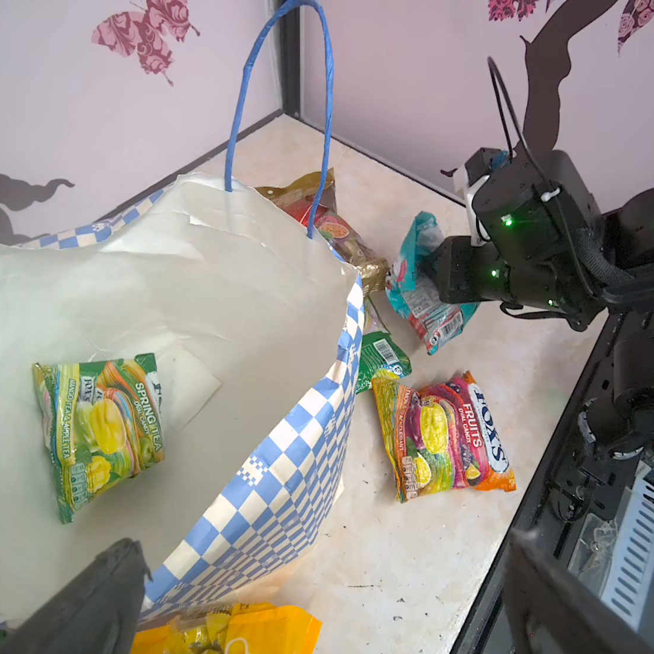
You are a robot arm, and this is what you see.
For the next grasp on the cream checkered paper bag located at (268,466), shift left or shift right? Left
Along the tool's pointing axis, how far past the tip is the cream checkered paper bag located at (268,466)? Approximately 90 mm
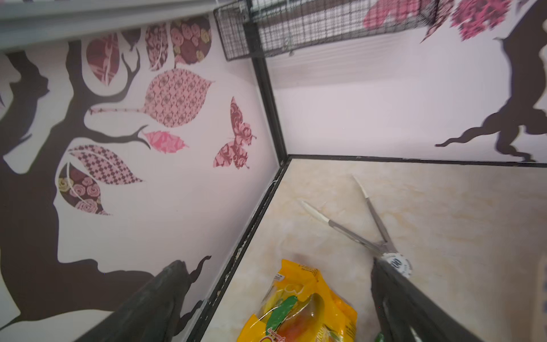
For the next grasp on the yellow packet located at (298,310), shift left or shift right? Right
Along the tool's pointing axis, how far past the tip is the yellow packet located at (298,310)? Approximately 96 mm
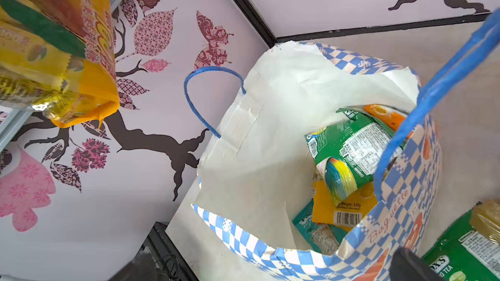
For the next grasp on the paper bag located at (310,263), shift left or shift right? Right
Along the tool's pointing axis, how far past the tip is the paper bag located at (310,263)? Approximately 62 mm
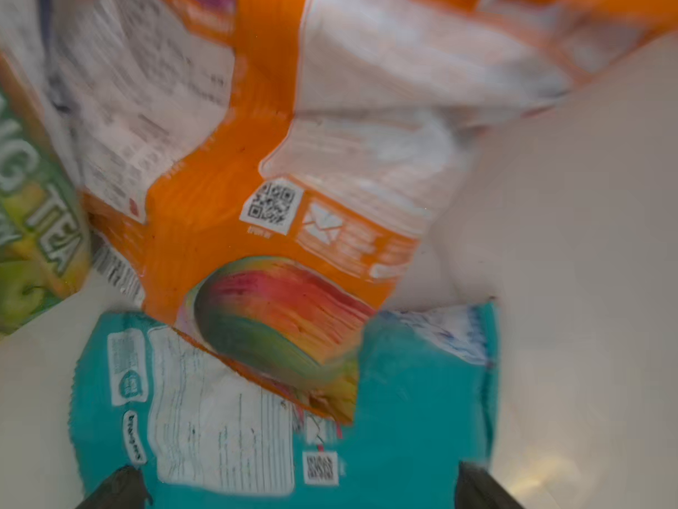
For the next grasp on the teal packet located at (395,449), shift left or shift right? Right
Along the tool's pointing axis, how far past the tip is the teal packet located at (395,449)? Approximately 28 mm
